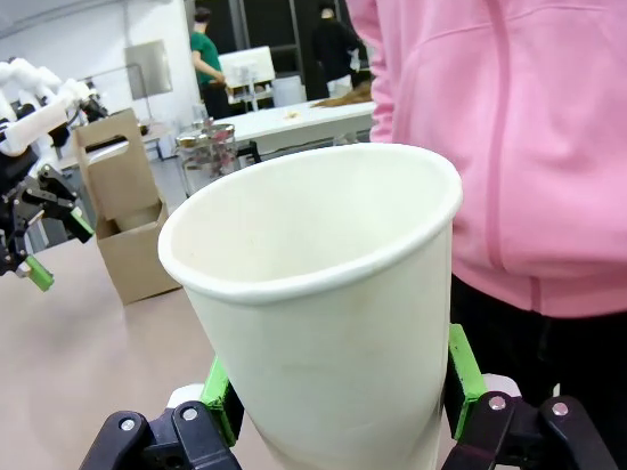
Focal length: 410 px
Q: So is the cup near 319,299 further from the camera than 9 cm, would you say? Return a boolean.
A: False
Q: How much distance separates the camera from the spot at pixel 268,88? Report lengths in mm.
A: About 5268 mm.
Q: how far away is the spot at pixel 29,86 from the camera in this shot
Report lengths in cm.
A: About 173.1 cm.
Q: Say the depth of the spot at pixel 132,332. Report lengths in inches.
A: About 16.9 in.
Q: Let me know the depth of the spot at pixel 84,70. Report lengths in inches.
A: About 199.8 in.
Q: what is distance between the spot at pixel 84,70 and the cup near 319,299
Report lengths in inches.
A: About 254.5 in.
